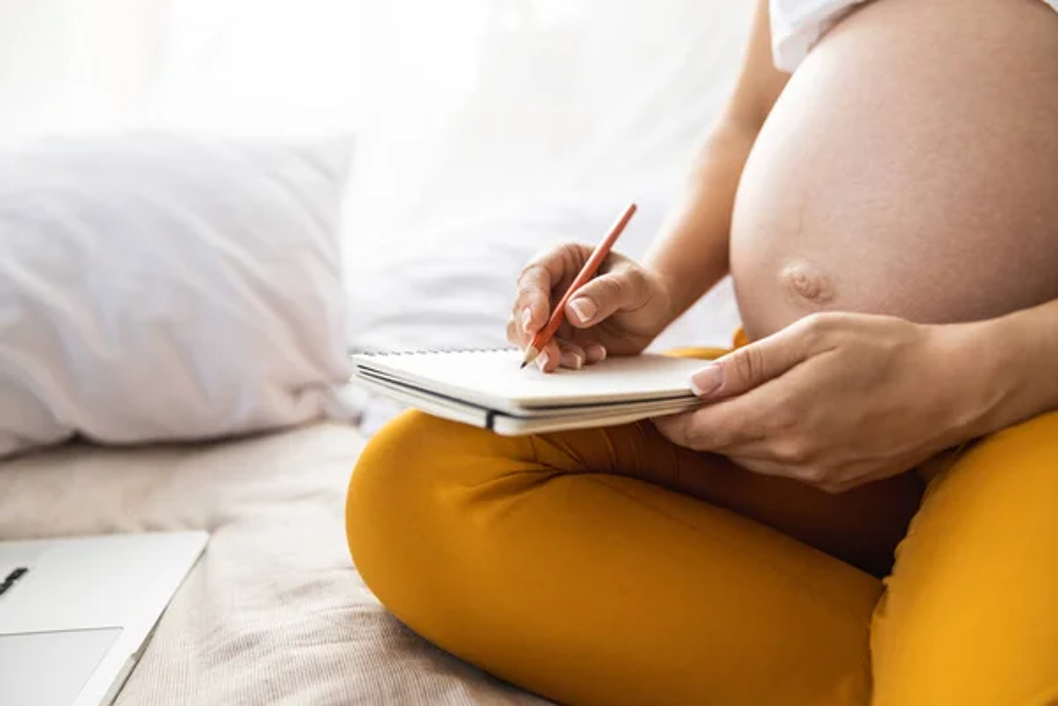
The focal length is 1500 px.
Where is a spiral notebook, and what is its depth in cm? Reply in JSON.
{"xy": [528, 389], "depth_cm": 84.0}
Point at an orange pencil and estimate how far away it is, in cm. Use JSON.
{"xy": [575, 286], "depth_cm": 99.7}
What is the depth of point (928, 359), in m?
0.909
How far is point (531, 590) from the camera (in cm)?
94.3
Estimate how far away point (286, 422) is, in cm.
145.8
